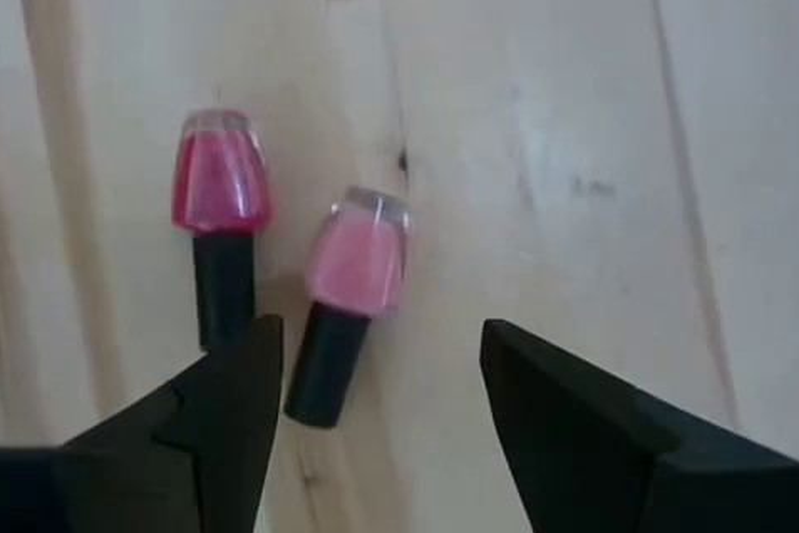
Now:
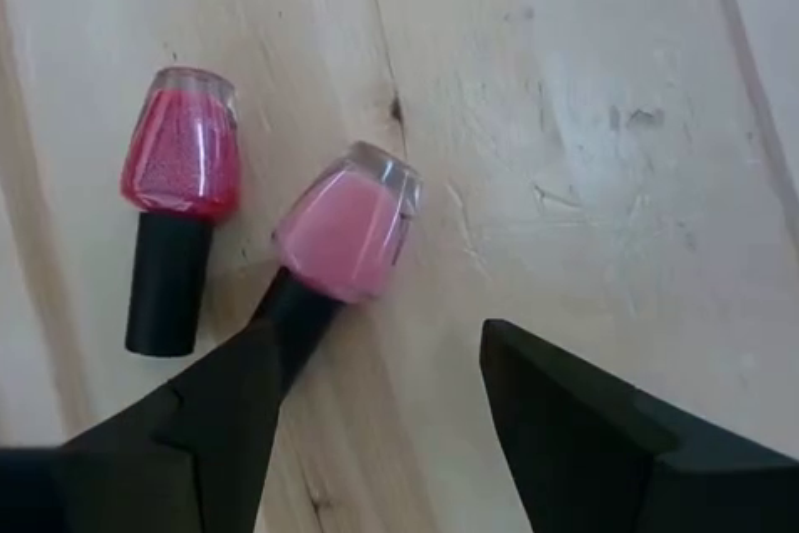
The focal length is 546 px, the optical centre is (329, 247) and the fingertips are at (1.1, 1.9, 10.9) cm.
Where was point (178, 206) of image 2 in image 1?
[220, 228]
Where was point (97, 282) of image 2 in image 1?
[138, 285]
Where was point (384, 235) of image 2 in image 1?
[387, 266]
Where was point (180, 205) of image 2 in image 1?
[221, 227]
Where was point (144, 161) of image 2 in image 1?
[192, 189]
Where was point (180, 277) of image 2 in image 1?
[232, 291]
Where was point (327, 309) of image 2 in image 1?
[346, 325]
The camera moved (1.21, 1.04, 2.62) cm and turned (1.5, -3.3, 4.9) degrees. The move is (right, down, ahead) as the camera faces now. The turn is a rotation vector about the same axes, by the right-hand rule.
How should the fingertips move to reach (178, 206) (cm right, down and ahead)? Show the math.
Same point in image 1: (220, 228)
Lens distortion: small
Corrected for the turn = (220, 228) rotated by (-1.5, 3.3, -4.9) degrees = (252, 250)
Parallax in x = 252 - 178 = 74 px
Pixels from centre = 252 - 329 = -77 px
Depth = (focal length · move right - pixels from centre · move ahead) / parallax = (546 · 1.21 - (-77) · 2.62) / 74 = (660.66 - (-201.74)) / 74 = 862.4 / 74 = 11.7 cm
Right of the camera = (x - centre x) · depth / focal length = (178 - 329) · 11.7 / 546 = -3.2 cm
Down from the camera = (y - centre y) · depth / focal length = (206 - 247) · 11.7 / 546 = -0.9 cm
From the fingertips = (right, down, depth) - fingertips = (-3.2, -0.9, 11.7) - (1.1, 1.9, 10.9) = (-4.3, -2.8, 0.8) cm
Between the fingers? no
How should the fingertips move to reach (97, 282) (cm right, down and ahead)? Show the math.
Same point in image 1: (138, 285)
Lens distortion: small
Corrected for the turn = (138, 285) rotated by (-1.5, 3.3, -4.9) degrees = (177, 313)
Parallax in x = 177 - 97 = 80 px
Pixels from centre = 177 - 329 = -152 px
Depth = (focal length · move right - pixels from centre · move ahead) / parallax = (546 · 1.21 - (-152) · 2.62) / 80 = (660.66 - (-398.24)) / 80 = 1058.9 / 80 = 13.2 cm
Right of the camera = (x - centre x) · depth / focal length = (97 - 329) · 13.2 / 546 = -5.6 cm
Down from the camera = (y - centre y) · depth / focal length = (282 - 247) · 13.2 / 546 = 0.8 cm
From the fingertips = (right, down, depth) - fingertips = (-5.6, 0.8, 13.2) - (1.1, 1.9, 10.9) = (-6.7, -1.1, 2.3) cm
Between the fingers? no
